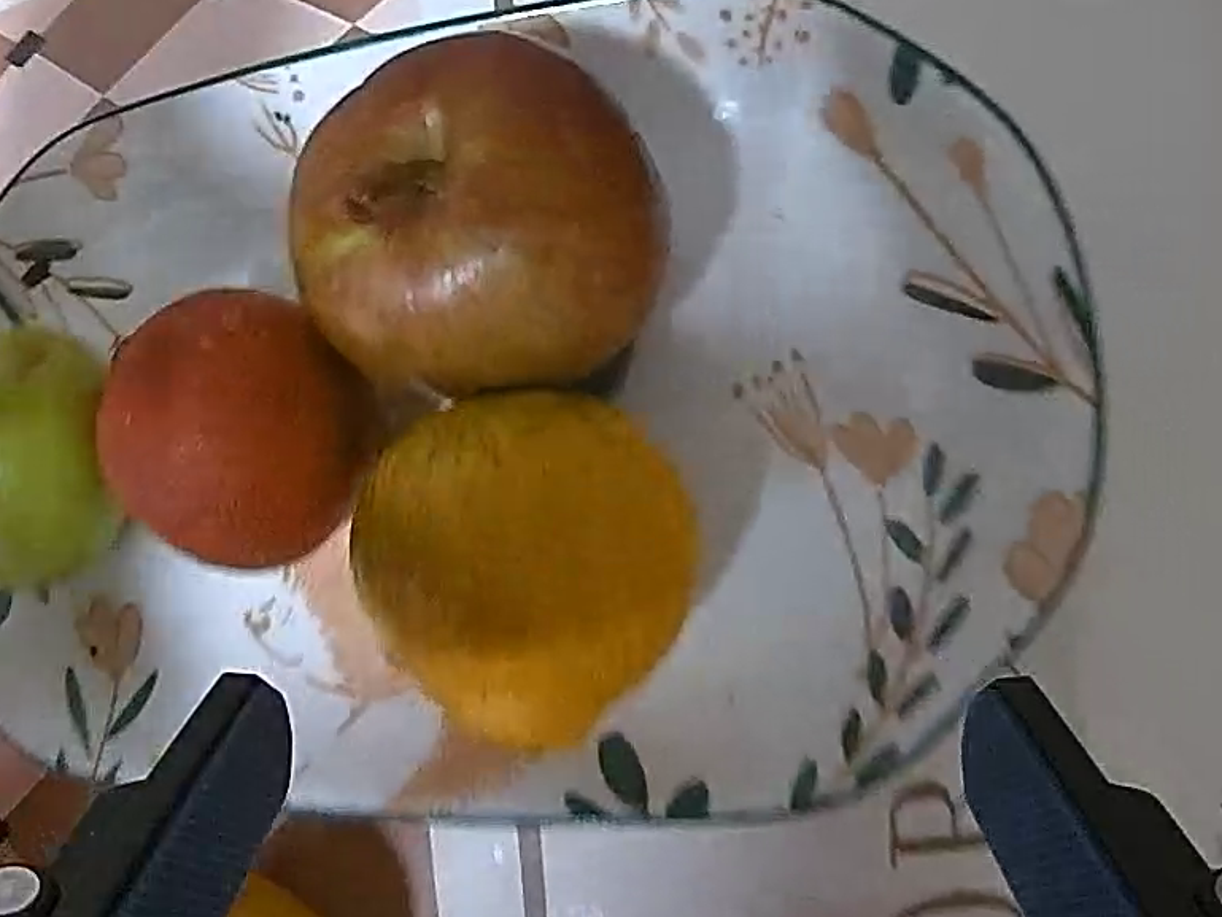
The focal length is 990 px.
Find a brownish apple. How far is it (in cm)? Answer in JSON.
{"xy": [474, 215], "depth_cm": 14.5}
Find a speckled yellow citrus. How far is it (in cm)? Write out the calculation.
Pixel: (528, 537)
Endpoints: (411, 428), (640, 679)
Span in the image = sqrt((640 - 411)^2 + (679 - 428)^2) = 340 px
Actual span: about 5.2 cm
Distance = focal length * actual span / span in the image = 990 * 5.2 / 340 = 15.1 cm
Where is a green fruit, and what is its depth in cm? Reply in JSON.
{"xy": [7, 495], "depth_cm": 17.3}
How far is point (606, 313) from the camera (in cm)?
15.5
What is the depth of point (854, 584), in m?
0.18
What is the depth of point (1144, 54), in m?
0.19
